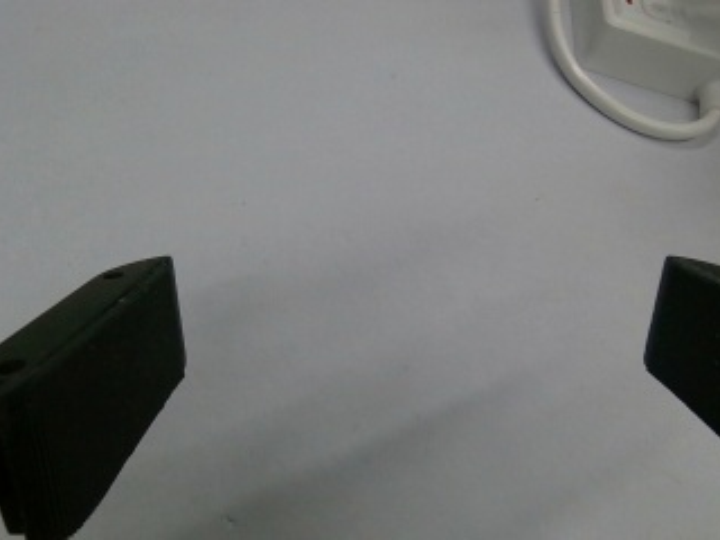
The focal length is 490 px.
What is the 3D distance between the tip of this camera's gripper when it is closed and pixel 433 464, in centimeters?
4.4

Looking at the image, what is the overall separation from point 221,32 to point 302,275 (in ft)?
0.37

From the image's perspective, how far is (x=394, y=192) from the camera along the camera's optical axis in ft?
0.54

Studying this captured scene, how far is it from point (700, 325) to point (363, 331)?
8.1 cm

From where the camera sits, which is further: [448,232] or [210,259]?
[448,232]

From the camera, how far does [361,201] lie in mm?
160

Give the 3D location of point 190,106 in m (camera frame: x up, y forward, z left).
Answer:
(0.055, 0.167, 0.057)

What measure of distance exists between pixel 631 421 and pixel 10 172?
192 mm

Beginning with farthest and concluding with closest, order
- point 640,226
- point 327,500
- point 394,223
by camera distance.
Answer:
point 640,226, point 394,223, point 327,500

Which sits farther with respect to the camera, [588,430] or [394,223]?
[394,223]

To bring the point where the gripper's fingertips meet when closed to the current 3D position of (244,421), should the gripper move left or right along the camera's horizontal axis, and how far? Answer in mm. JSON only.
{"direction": "left", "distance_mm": 43}

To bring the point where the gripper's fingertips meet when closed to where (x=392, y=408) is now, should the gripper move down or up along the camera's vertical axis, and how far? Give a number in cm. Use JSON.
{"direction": "down", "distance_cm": 3.0}

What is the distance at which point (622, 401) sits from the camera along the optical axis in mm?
140

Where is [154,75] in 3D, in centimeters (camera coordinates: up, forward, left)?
(6.8, 17.2, 7.2)

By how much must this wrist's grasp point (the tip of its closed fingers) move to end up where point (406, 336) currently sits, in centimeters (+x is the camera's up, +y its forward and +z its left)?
(-1.2, 2.6, 0.2)

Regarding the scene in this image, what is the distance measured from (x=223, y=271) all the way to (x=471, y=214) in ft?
0.27

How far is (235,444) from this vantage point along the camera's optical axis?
116 millimetres

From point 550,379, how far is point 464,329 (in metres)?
0.03

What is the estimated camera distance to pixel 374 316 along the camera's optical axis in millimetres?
140

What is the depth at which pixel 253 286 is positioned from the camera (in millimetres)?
137

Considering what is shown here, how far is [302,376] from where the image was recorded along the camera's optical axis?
0.417 feet

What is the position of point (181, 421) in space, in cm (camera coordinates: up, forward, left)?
(-3.6, 11.6, 4.2)

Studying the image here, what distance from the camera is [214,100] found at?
0.17 m

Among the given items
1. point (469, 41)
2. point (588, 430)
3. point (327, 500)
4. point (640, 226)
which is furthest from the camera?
point (469, 41)

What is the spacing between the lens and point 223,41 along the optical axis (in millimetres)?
188

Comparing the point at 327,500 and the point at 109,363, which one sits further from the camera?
the point at 327,500

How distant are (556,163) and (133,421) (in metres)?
0.17
